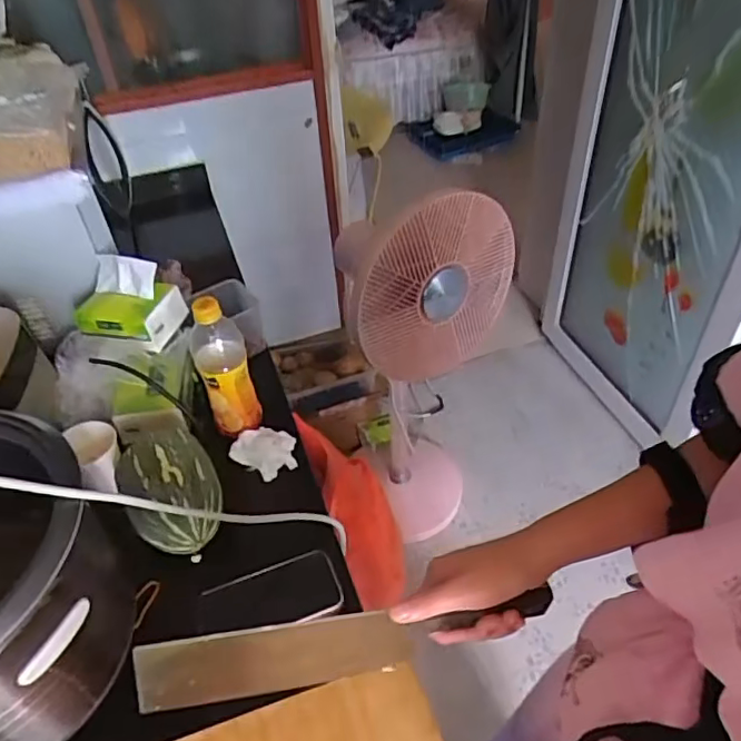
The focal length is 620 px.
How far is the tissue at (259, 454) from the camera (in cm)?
79.1
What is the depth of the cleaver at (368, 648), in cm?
47.3
